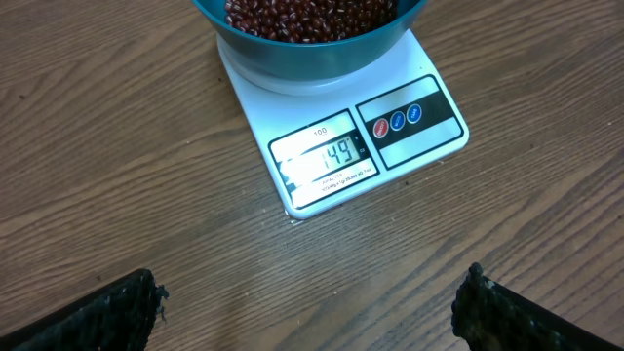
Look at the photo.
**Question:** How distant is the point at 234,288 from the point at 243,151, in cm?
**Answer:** The distance is about 10.5 centimeters.

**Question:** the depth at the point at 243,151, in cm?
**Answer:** 25.7 centimeters from the camera.

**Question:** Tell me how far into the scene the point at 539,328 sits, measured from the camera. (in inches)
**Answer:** Somewhere near 2.6 inches.

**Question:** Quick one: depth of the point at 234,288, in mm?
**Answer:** Close to 228 millimeters.

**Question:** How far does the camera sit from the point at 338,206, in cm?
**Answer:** Depth: 24.2 centimeters.

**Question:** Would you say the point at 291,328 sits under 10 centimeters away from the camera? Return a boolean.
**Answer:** false

